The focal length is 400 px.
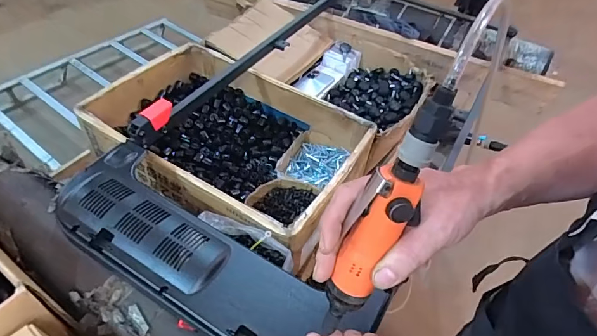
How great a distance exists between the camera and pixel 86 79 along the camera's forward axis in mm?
2303

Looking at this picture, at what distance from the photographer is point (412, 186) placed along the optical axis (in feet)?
0.96

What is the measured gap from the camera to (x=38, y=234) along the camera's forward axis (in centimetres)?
58.9

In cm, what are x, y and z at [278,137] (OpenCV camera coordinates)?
(-4.7, -7.2, 94.6)

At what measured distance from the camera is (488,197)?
34.5cm

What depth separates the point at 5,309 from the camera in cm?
42.4

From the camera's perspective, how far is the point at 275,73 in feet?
3.44

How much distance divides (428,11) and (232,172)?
0.75 meters

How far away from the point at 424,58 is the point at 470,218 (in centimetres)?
85.1

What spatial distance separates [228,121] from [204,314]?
1.792ft

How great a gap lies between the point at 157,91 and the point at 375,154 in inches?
21.22

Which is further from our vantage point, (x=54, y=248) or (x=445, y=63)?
(x=445, y=63)

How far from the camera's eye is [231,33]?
1.11 metres

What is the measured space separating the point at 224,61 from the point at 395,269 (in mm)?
785

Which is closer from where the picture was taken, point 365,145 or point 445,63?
point 365,145

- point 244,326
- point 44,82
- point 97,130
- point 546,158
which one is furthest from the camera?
point 44,82

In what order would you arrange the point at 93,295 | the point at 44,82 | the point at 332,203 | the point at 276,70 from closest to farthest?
the point at 332,203
the point at 93,295
the point at 276,70
the point at 44,82

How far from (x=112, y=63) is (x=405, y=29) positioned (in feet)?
6.44

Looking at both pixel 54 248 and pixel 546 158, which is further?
pixel 54 248

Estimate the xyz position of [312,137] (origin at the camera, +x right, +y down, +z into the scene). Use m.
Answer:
(0.032, -0.073, 0.948)

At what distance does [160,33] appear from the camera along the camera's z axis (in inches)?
104.34

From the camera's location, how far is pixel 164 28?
263.4 centimetres

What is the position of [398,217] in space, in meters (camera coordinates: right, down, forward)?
(0.074, 0.037, 0.297)
